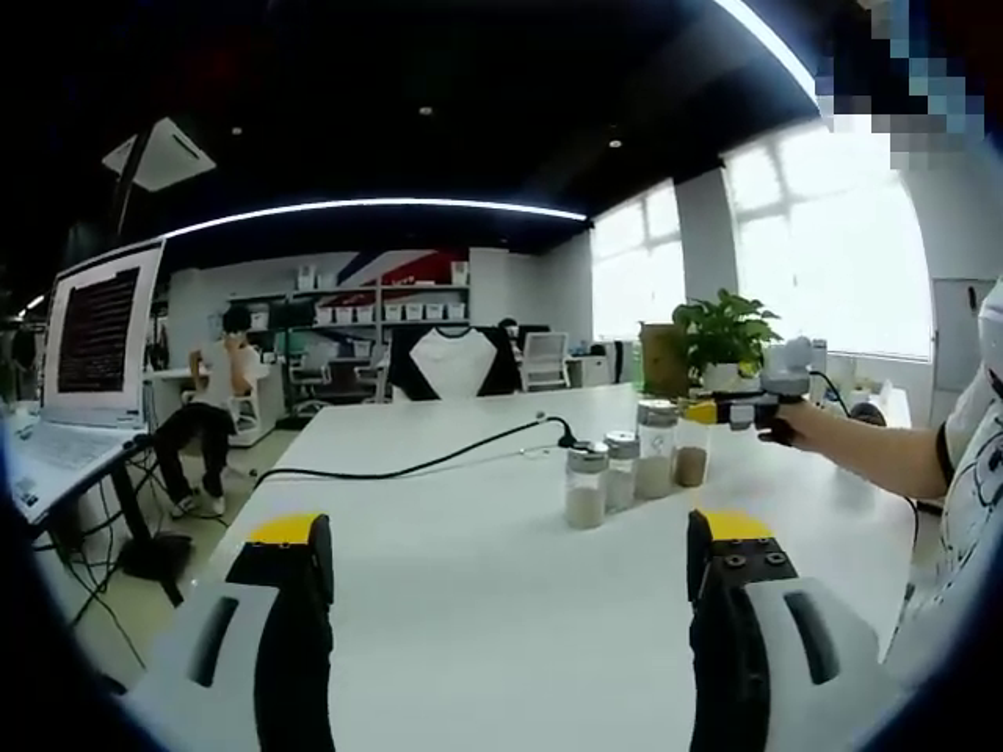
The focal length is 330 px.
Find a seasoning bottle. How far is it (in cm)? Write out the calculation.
Location: (590, 458)
Endpoints: (565, 484), (605, 487)
Apparent size = sqrt((605 - 565)**2 + (487 - 484)**2) = 40 px
Actual size ~ 4.2 cm
Depth = focal length * actual size / apparent size = 330 * 4.2 / 40 = 34.6 cm
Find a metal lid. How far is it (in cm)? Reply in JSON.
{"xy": [660, 414], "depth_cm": 36.8}
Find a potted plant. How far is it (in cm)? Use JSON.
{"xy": [729, 329], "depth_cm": 86.3}
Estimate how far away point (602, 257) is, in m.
4.16
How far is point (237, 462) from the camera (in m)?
2.02
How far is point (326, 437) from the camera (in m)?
0.64
